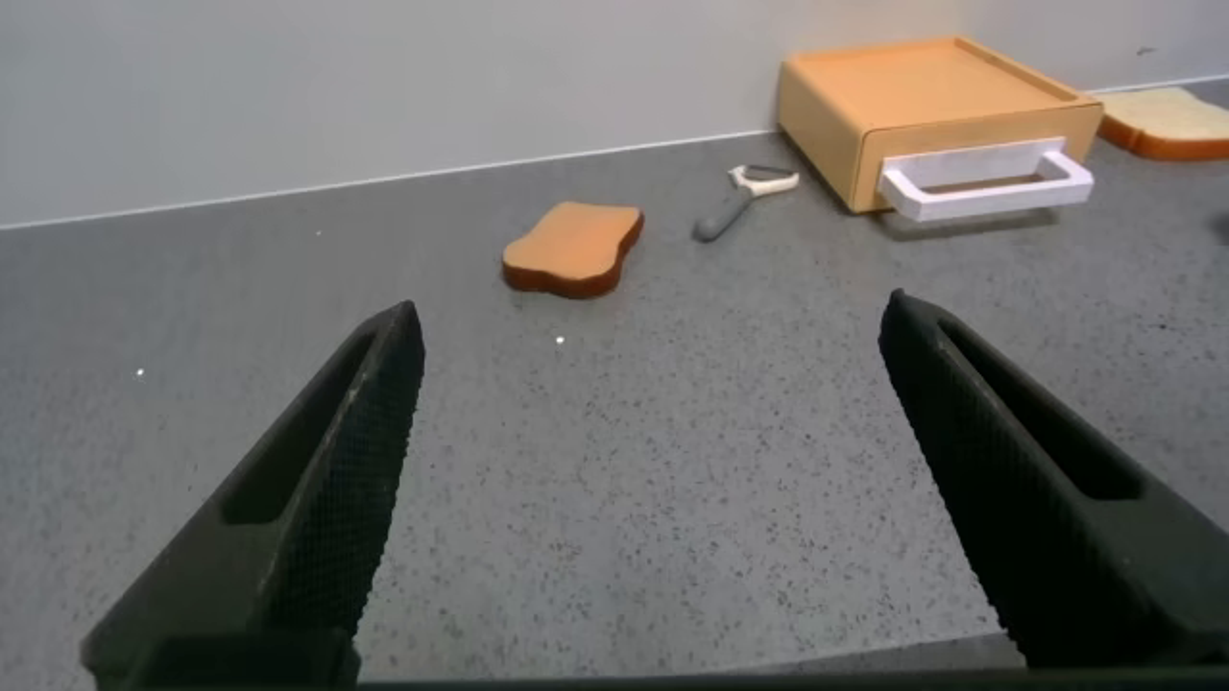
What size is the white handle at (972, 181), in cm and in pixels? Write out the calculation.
Real size ≈ 15.1 cm
Opposite edges: (882, 192), (1083, 168)
Size in the image = √((1083 - 882)² + (192 - 168)²) = 202 px
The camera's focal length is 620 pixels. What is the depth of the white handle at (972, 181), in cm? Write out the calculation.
Distance from the camera = focal length · real size / size in the image = 620 · 15.1 / 202 = 46.3 cm
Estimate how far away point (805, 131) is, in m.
0.605
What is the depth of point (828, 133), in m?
0.552
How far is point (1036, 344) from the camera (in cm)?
39.6
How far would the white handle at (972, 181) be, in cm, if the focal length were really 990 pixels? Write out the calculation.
Distance from the camera = focal length · real size / size in the image = 990 · 15.1 / 202 = 74.0 cm
